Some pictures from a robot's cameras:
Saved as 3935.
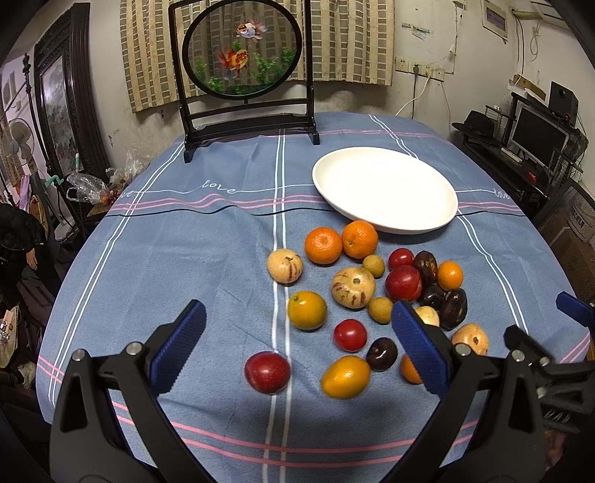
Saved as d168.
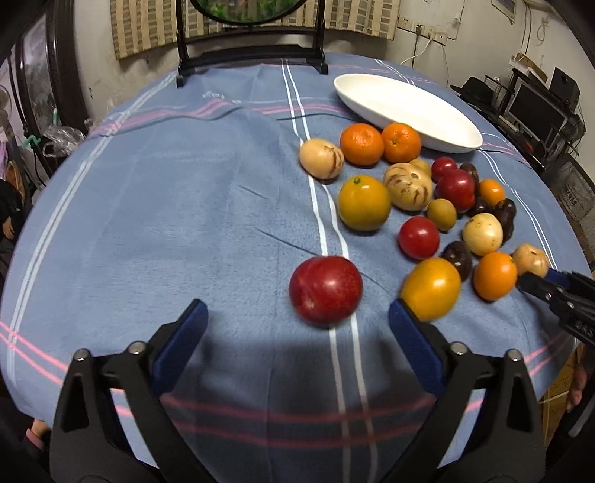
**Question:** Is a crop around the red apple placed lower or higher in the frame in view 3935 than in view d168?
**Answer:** Lower

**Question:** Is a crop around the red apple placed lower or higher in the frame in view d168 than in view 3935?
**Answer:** Higher

